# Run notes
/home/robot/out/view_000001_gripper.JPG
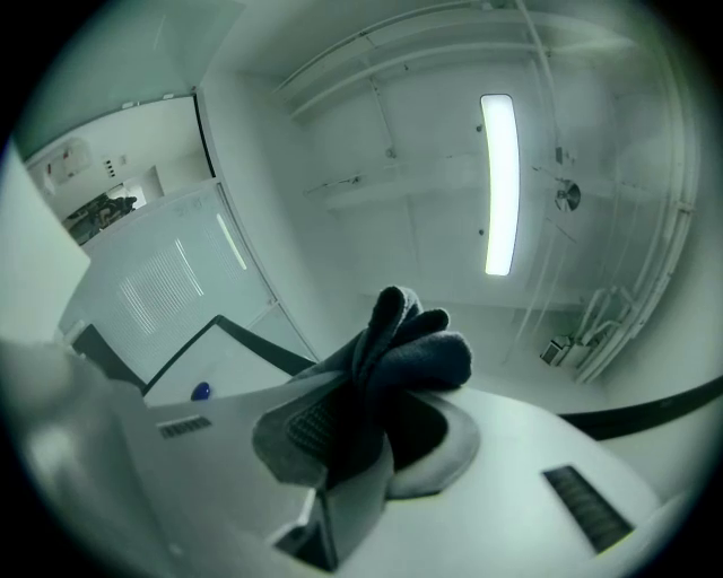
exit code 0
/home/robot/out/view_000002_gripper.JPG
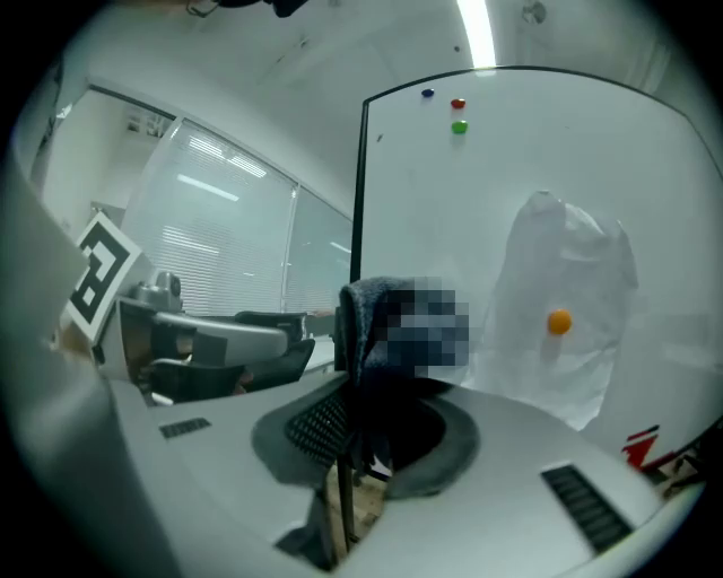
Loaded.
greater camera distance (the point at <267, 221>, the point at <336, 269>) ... point at <336, 269>
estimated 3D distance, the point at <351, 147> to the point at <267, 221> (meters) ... 2.09
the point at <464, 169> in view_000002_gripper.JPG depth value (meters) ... 0.22
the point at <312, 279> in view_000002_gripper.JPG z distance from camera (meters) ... 1.81
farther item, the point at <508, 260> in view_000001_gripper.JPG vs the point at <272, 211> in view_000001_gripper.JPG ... point at <272, 211> in view_000001_gripper.JPG
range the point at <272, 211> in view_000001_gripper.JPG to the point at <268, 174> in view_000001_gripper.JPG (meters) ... 0.40
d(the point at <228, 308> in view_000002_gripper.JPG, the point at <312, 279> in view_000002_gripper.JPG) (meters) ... 0.90
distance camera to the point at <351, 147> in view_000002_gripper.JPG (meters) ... 2.31
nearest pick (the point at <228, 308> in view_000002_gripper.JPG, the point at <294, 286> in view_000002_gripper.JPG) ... point at <228, 308> in view_000002_gripper.JPG
